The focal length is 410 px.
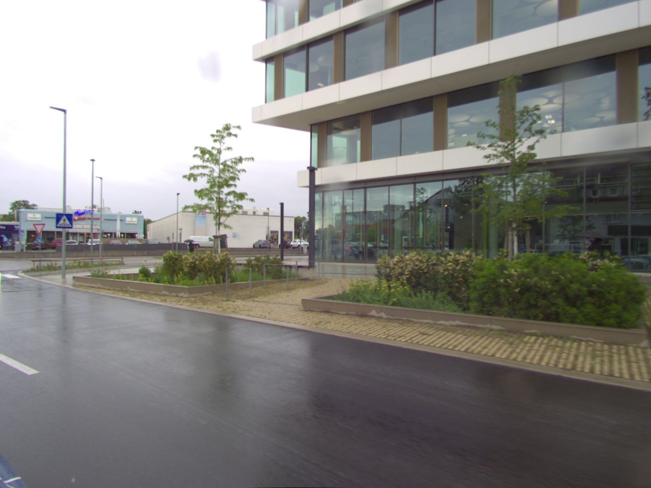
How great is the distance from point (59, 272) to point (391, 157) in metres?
21.1

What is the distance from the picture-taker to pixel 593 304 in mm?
6667

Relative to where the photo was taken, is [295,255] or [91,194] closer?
[91,194]

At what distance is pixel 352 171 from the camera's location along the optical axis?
25.5m

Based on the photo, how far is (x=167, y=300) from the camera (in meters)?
11.0

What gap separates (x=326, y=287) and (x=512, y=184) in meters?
6.16

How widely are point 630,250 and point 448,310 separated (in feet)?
49.2

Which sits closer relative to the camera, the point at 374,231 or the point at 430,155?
the point at 430,155

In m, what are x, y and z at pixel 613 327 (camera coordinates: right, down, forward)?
(4.07, 1.16, 6.02)

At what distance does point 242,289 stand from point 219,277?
0.91 metres

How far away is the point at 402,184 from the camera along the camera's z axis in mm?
24233

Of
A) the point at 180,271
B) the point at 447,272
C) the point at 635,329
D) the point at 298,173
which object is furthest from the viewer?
the point at 298,173

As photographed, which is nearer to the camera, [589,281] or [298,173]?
[589,281]

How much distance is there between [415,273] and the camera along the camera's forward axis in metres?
10.9

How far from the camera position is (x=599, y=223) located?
19005 mm

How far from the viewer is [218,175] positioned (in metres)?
16.8

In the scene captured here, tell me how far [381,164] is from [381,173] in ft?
1.69

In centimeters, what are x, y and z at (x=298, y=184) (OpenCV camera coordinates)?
(-194, -402, 2801)

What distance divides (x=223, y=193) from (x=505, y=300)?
41.4 ft

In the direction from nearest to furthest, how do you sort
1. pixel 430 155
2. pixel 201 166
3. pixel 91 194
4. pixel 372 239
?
pixel 201 166 < pixel 430 155 < pixel 91 194 < pixel 372 239

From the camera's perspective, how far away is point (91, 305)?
1460 cm

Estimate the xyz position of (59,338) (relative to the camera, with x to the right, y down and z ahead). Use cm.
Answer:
(-1292, 447, 1897)

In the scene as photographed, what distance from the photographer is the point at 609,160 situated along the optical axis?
18.6 meters
